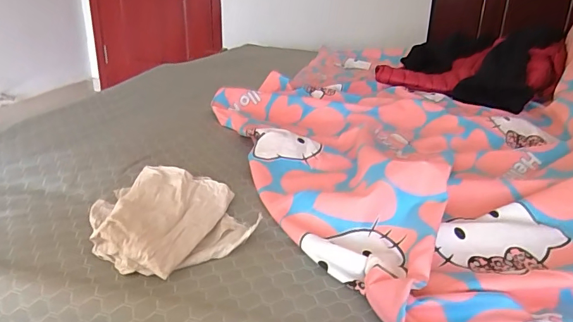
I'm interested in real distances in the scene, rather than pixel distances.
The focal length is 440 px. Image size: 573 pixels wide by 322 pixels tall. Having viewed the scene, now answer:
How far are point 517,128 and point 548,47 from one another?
428 mm

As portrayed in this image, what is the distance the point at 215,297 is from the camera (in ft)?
1.827

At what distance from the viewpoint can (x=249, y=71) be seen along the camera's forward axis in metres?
1.727

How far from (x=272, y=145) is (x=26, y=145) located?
21.83 inches

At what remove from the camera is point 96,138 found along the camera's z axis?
983 millimetres

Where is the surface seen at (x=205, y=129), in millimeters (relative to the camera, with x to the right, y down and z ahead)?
(-204, -80, 1103)

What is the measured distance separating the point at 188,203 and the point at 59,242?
200 millimetres

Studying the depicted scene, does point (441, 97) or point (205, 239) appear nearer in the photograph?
point (205, 239)

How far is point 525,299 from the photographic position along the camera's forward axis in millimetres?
543

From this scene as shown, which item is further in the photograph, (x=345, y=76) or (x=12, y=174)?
(x=345, y=76)

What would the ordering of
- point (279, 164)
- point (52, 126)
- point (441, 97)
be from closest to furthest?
point (279, 164) → point (52, 126) → point (441, 97)

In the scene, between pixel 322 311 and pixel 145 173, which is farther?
pixel 145 173

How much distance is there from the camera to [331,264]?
1.956ft

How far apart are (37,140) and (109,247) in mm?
538

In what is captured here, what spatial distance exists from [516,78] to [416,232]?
84.3cm

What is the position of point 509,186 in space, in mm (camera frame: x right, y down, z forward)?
(377, 43, 746)

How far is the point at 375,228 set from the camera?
2.165 feet

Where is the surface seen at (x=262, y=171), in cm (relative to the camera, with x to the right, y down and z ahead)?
(-4.5, 1.9, 81.0)

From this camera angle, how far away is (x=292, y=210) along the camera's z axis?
69.4 cm

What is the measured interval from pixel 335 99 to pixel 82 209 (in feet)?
2.297

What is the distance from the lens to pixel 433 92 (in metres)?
1.336

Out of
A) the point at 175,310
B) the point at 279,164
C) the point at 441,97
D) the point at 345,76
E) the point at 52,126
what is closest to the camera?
the point at 175,310

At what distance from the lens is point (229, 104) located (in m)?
1.201
